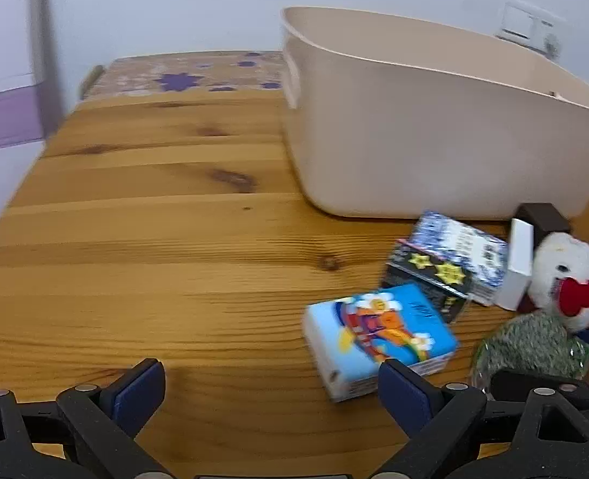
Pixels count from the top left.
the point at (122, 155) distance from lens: 33.4 cm
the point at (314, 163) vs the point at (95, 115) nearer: The point at (314, 163)
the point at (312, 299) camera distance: 22.9 cm
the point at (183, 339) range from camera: 20.0 cm
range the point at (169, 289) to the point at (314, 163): 12.0 cm
